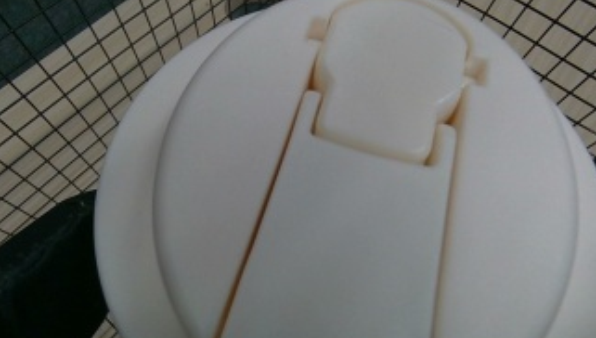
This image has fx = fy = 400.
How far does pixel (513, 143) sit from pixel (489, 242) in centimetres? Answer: 1.8
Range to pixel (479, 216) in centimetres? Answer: 5.9
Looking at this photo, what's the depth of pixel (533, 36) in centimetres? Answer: 32.3
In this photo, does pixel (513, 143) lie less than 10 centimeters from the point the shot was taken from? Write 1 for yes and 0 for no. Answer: 1
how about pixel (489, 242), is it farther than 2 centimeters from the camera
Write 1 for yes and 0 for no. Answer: 1
